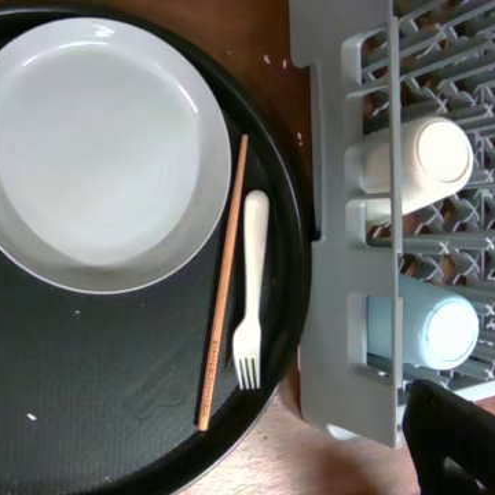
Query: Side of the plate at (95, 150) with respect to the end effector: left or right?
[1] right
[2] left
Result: 2
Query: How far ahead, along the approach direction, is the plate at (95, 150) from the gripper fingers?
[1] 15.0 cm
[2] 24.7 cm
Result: 2
